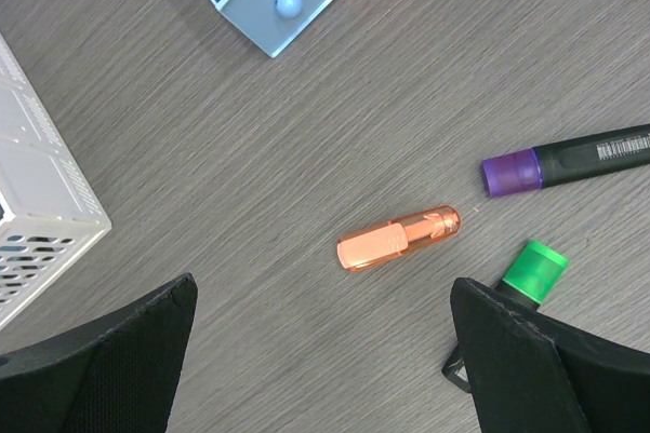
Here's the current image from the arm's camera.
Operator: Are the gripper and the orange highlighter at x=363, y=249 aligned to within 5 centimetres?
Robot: no
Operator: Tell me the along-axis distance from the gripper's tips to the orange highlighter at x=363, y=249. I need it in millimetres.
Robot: roughly 94 millimetres
